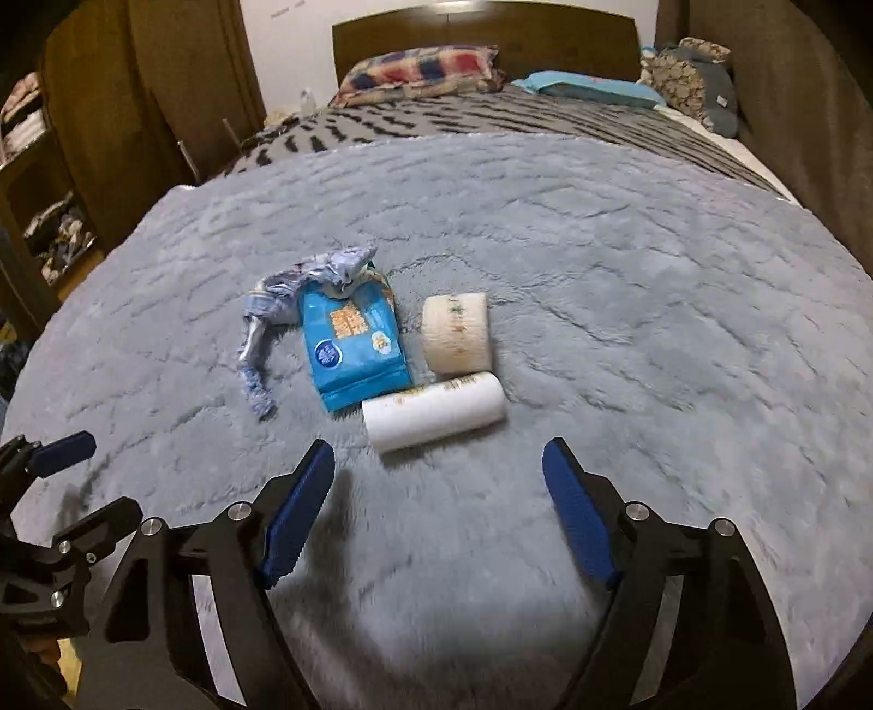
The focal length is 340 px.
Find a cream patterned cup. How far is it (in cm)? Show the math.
Position in the image: (456, 332)
Edges: (422, 338), (489, 331)
Span in the image = sqrt((489 - 422)^2 + (338 - 331)^2) = 67 px
True span ≈ 2.6 cm
Distance = focal length * true span / span in the image = 340 * 2.6 / 67 = 13.2 cm
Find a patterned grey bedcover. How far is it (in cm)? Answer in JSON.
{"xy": [491, 117], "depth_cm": 58.3}
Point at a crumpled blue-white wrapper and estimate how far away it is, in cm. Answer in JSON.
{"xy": [284, 305], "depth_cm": 17.7}
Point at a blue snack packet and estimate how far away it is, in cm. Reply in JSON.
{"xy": [352, 343], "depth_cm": 14.2}
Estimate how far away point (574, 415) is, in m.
0.126
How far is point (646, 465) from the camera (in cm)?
10.5
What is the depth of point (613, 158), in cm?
33.2
